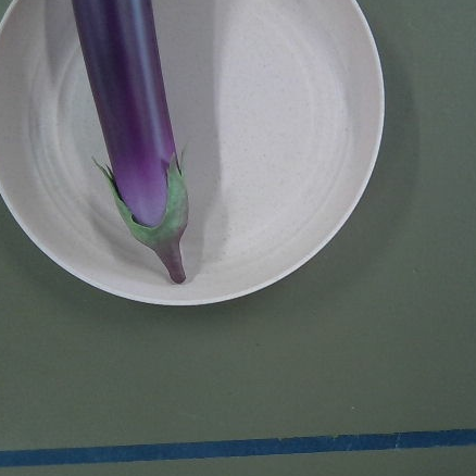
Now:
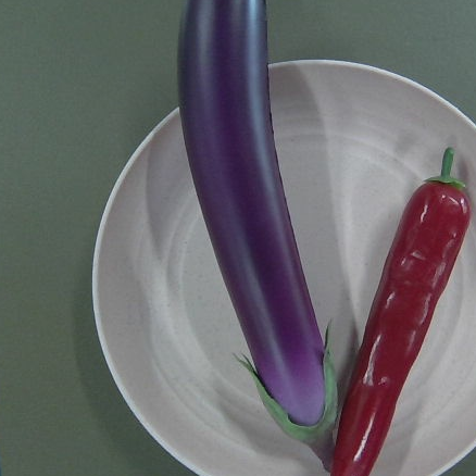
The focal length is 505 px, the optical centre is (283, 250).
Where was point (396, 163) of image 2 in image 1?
[276, 17]
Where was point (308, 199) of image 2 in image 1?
[192, 43]
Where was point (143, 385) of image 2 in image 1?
[22, 184]
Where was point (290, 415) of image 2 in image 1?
[134, 216]
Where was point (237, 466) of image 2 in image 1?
[93, 262]
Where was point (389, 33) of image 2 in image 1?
out of view
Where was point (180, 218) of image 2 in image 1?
[74, 48]
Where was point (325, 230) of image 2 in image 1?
[204, 73]
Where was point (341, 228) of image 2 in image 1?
[219, 73]
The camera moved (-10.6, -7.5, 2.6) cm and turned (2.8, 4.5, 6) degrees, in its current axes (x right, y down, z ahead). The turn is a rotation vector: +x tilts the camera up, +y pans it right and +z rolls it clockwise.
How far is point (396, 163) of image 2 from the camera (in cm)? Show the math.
Same point in image 1: (276, 17)
Lens distortion: small
With the camera's turn undone = (276, 17) rotated by (-2.8, -4.5, -6) degrees = (214, 49)
Disparity in x = 214 − 396 = -182 px
Pixels from centre = 214 − 283 = -69 px
Depth = (focal length × move right − pixels from centre × move ahead) ÷ disparity = (505 × (-10.6) − (-69) × 2.6) ÷ (-182) = (-5353 − (-179.4)) ÷ (-182) = -5173.6 ÷ (-182) = 28.4 cm
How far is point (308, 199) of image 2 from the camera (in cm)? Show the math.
Same point in image 1: (192, 43)
Lens distortion: small
With the camera's turn undone = (192, 43) rotated by (-2.8, -4.5, -6) degrees = (132, 80)
Disparity in x = 132 − 308 = -176 px
Pixels from centre = 132 − 283 = -151 px
Depth = (focal length × move right − pixels from centre × move ahead) ÷ disparity = (505 × (-10.6) − (-151) × 2.6) ÷ (-176) = (-5353 − (-392.6)) ÷ (-176) = -4960.4 ÷ (-176) = 28.2 cm
